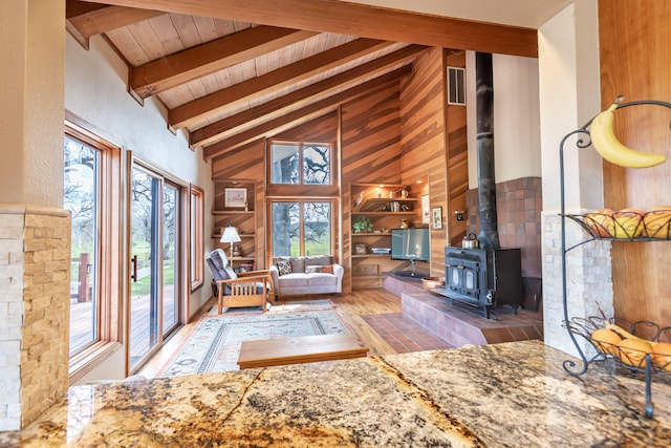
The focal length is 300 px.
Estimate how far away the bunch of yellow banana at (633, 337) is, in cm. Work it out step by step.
Edges: (605, 324), (654, 346)
Physical size: about 16.5 cm
Size in pixels = sqrt((654 - 605)^2 + (346 - 324)^2) = 54 px
Distance = focal length * physical size / size in pixels = 300 * 16.5 / 54 = 91.7 cm
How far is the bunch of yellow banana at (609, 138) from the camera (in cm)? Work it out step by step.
Edges: (593, 147), (670, 104)
Physical size: about 27.0 cm
Size in pixels = sqrt((670 - 593)^2 + (147 - 104)^2) = 88 px
Distance = focal length * physical size / size in pixels = 300 * 27.0 / 88 = 92.0 cm
